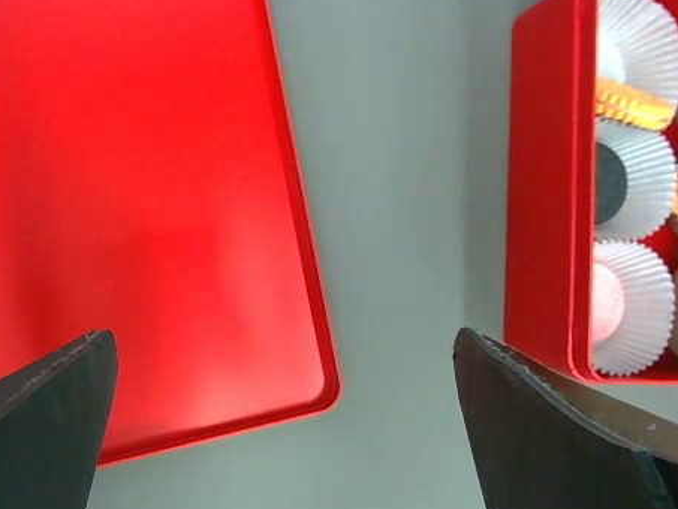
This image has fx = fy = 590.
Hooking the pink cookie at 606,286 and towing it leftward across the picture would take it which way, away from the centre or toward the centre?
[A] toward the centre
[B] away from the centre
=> [A]
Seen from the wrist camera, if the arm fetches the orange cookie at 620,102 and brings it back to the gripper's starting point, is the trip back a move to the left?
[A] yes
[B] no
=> [A]
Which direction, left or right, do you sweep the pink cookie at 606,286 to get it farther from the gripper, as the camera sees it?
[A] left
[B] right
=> [B]
